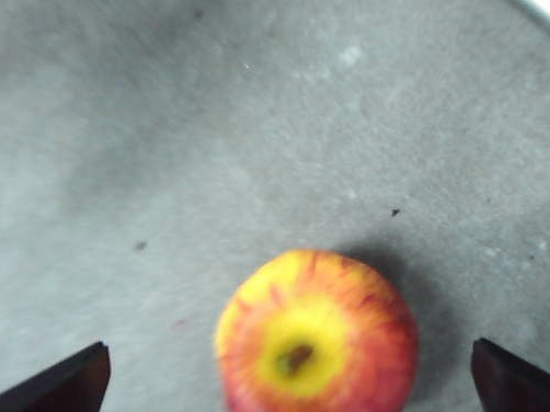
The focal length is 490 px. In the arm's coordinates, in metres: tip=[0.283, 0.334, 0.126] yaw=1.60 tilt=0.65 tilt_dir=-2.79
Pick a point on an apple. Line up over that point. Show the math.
Apple: pixel (314, 355)
Where the gripper would land: (317, 356)
Error right in the picture ≈ -0.001 m
Error up in the picture ≈ 0.000 m
Picture right, in the arm's axes = (cos(yaw), sin(yaw)) = (cos(1.60), sin(1.60)) = (-0.029, 1.000)
Picture up, in the arm's axes = (-sin(yaw), cos(yaw)) = (-1.000, -0.029)
Move = error right · picture right + error up · picture up = -0.001 · (-0.029, 1.000) + 0.000 · (-1.000, -0.029) = (0.000, -0.001) m
New position = tip + move = (0.283, 0.334) + (0.000, -0.001) = (0.283, 0.333) m
Distance to move = √(0.000² + (-0.001)²) = 0.001 m
Already lined up (within 0.02 m)? 0.001 < 0.02, so yes
